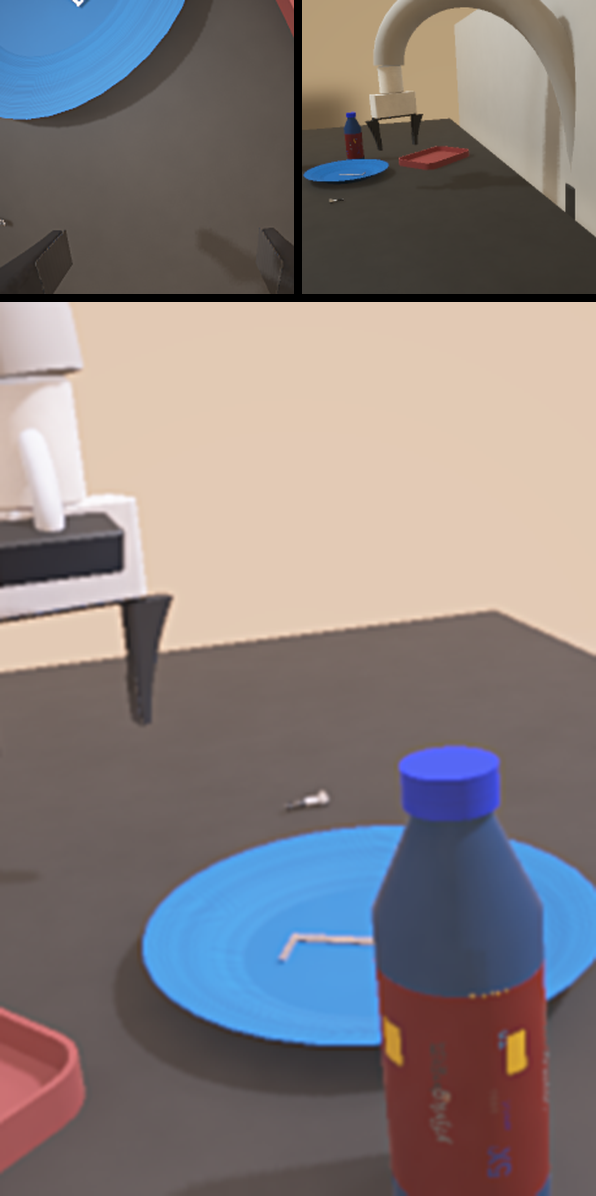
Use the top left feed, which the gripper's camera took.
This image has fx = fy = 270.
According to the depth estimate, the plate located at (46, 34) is 7.7 in from the camera.
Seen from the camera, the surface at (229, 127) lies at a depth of 7.7 in.
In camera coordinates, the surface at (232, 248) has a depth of 8.2 in.
